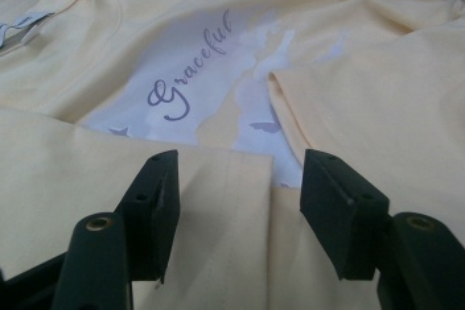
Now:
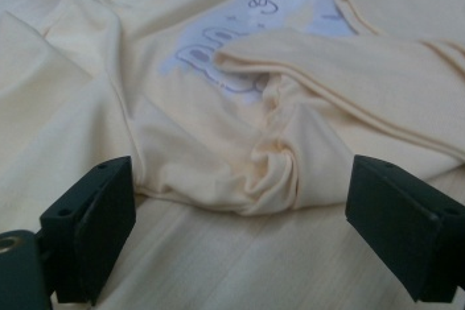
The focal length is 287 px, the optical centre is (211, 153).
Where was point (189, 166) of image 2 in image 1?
out of view
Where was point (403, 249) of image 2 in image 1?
on the gripper
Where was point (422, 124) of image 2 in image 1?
out of view
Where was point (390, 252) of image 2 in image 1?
on the gripper
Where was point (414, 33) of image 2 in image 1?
[379, 161]
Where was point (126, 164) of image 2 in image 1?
on the gripper
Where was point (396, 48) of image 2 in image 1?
hidden
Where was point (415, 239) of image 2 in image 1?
on the gripper
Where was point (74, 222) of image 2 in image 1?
on the gripper
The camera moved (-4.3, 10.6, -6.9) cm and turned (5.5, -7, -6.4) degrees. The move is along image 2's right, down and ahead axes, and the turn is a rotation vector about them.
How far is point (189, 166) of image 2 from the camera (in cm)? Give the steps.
Same point in image 1: out of view, so can't triangulate
Depth by eye ≈ 13.1 cm
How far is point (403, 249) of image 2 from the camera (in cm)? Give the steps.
Same point in image 1: it moves with the camera, so can't triangulate
Depth by eye ≈ 6.7 cm
